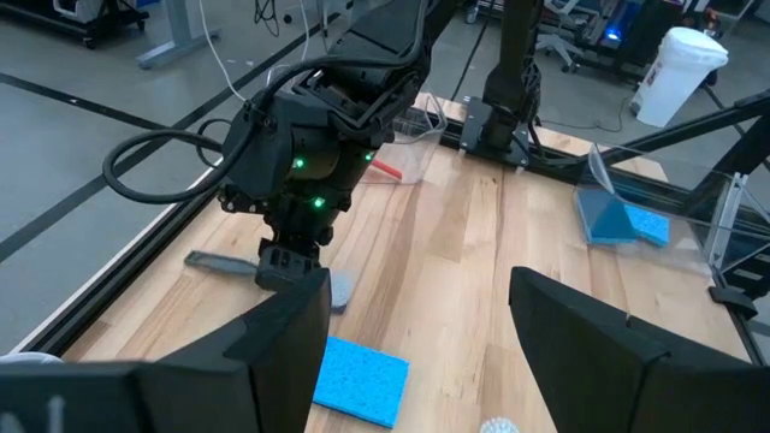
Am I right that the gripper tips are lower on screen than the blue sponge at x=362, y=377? no
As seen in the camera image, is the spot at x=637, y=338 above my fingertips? no
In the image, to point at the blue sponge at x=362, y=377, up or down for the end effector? down
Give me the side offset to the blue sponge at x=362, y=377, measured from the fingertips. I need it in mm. left: 35 millimeters
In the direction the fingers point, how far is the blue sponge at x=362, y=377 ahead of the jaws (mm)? 200 millimeters
